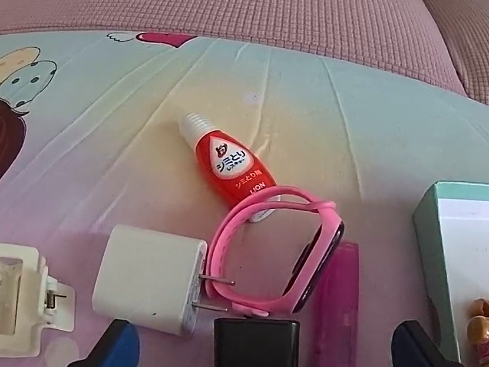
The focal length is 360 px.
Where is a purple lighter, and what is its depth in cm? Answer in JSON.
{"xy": [336, 323], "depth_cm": 15.5}
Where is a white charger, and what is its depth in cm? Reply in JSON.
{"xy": [147, 285], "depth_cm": 14.1}
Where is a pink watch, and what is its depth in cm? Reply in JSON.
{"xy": [276, 249], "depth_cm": 18.0}
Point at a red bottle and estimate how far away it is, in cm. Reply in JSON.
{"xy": [228, 160], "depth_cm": 18.3}
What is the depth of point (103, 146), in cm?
20.2
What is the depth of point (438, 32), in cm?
38.5
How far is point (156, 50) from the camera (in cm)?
25.7
